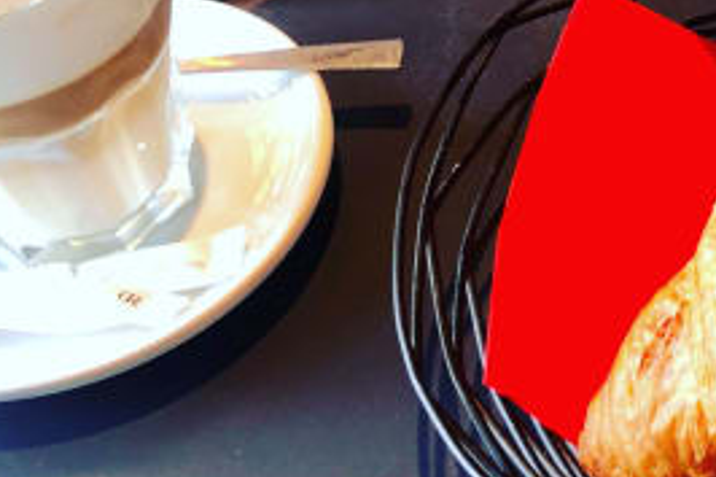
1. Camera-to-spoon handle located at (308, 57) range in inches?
~21.8in.
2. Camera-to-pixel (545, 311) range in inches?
~18.5in.
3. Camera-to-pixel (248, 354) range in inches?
~19.9in.
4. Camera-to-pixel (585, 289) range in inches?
~18.8in.
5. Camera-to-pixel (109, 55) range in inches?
~19.7in.
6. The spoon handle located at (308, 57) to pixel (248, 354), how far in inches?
~3.4in.
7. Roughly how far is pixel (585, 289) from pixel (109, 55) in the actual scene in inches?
~4.9in.
